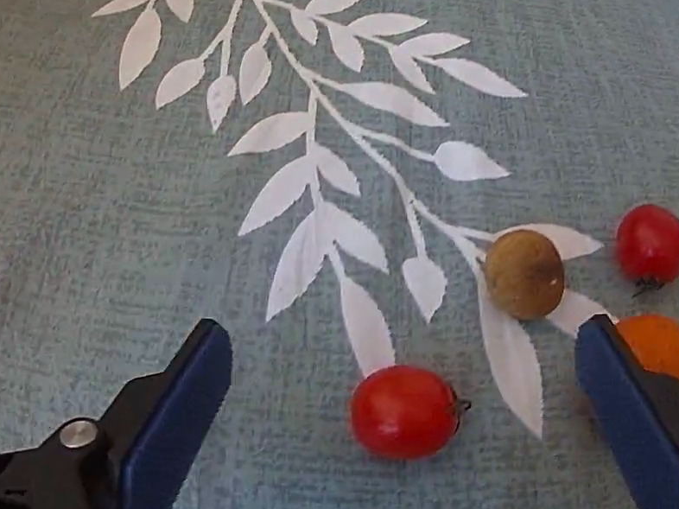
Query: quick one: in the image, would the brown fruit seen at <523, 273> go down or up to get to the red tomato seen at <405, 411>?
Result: down
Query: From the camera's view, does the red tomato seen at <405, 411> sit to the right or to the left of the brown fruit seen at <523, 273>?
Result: left
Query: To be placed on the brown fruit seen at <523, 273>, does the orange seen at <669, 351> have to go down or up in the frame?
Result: up
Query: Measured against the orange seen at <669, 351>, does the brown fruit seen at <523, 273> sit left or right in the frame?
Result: left
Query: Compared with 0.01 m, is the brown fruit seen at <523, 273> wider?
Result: Yes.
